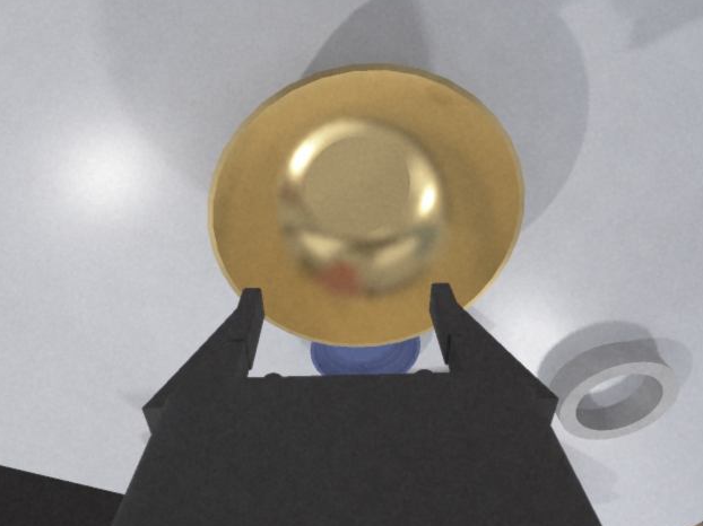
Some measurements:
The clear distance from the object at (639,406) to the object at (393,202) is 18 cm.
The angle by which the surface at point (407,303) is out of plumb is 24 degrees.
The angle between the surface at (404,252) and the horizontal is 41 degrees.
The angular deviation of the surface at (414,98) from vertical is 35 degrees.
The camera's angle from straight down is 33 degrees.
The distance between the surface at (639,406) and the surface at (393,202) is 32 cm.
